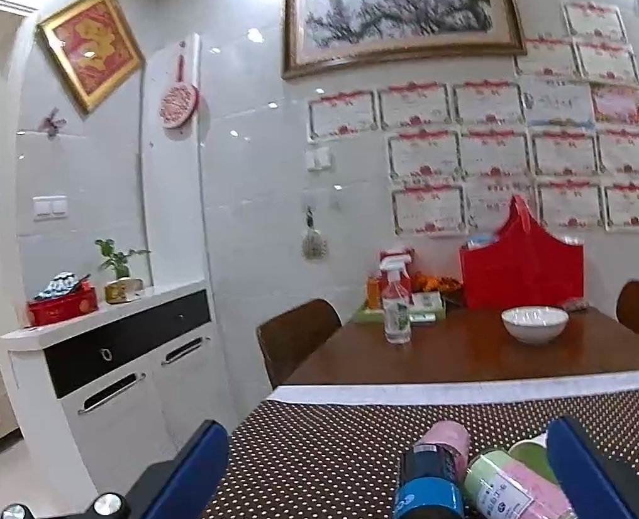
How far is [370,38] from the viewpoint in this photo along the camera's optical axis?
1.40m

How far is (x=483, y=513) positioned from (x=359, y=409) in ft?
1.12

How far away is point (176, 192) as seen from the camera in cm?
172.8

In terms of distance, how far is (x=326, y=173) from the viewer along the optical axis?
1.52 m

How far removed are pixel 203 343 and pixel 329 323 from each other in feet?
2.24

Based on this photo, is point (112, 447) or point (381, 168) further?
point (381, 168)

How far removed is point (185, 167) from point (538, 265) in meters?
1.52

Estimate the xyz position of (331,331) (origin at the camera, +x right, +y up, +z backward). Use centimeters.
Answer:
(3.8, -23.3, -123.8)

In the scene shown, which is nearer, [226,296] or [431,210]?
[431,210]

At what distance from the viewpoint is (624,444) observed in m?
0.34

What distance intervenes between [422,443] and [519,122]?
4.288 ft

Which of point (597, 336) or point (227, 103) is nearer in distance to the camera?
point (597, 336)

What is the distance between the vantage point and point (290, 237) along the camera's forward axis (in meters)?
1.59

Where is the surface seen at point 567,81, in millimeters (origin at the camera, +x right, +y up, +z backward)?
(917, 743, -1173)

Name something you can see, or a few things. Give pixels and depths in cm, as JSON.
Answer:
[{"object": "blue-and-black cup", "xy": [430, 499], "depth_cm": 27.8}, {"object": "pink-and-green cup", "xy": [527, 505], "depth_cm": 24.0}]

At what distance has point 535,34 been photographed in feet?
3.90

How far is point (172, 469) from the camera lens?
0.269ft

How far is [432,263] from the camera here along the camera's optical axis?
1.42 meters
